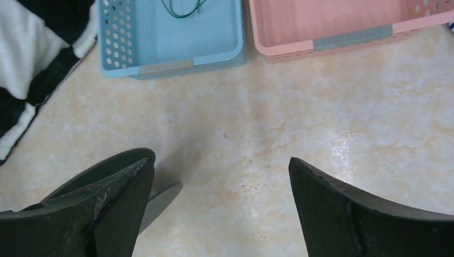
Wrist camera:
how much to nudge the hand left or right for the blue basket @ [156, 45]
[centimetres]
Looks like 11.7 centimetres left.
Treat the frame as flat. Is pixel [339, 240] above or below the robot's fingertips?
In the frame, pixel [339, 240] is below the robot's fingertips.
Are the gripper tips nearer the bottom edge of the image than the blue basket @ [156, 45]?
Yes.
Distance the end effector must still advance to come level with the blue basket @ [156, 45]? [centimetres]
Around 28.8 centimetres to go.
